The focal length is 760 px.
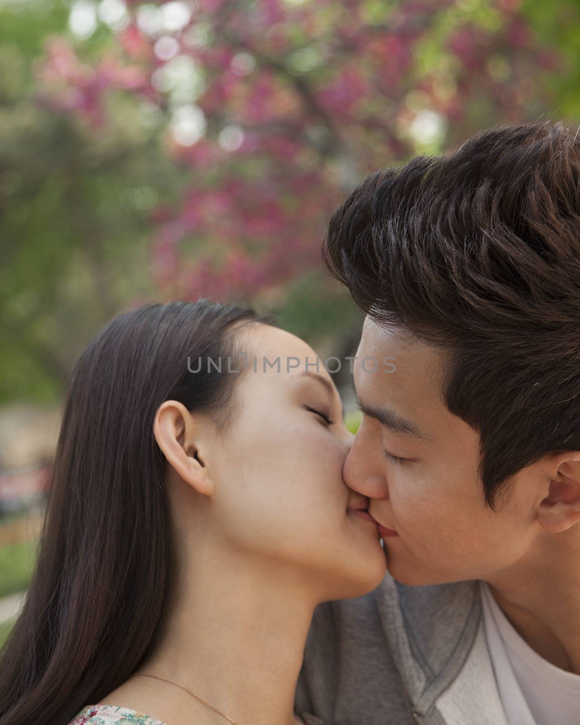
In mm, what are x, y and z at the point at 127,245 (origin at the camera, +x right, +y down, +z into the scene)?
(-3546, -2549, 16453)

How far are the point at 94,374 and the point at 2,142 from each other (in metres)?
12.2

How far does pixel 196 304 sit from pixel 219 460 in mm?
524

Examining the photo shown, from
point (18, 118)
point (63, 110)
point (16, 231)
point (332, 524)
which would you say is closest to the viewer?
point (332, 524)

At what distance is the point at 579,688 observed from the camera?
6.75 feet

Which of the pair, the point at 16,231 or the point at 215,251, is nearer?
the point at 215,251

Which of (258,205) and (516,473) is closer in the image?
(516,473)

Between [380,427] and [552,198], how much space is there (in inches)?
27.7

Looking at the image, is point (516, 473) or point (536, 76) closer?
point (516, 473)

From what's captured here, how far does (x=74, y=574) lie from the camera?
2.11 metres

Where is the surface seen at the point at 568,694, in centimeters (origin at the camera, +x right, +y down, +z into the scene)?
(77, 92, 208)

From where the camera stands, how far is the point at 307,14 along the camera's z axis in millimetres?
5996

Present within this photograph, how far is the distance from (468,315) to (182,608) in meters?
1.13

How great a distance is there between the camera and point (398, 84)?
6613mm

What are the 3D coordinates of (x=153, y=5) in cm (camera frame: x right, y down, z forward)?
(-110, -290, 613)

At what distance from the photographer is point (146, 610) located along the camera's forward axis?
2072 mm

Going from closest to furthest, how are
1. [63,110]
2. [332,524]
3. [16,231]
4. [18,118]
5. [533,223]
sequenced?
[533,223] < [332,524] < [63,110] < [18,118] < [16,231]

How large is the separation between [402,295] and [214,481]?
0.76 m

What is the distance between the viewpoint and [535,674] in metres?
2.14

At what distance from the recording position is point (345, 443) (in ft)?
7.36

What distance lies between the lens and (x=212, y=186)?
286 inches

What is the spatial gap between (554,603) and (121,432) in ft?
4.24

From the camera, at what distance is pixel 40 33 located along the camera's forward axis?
17.0m
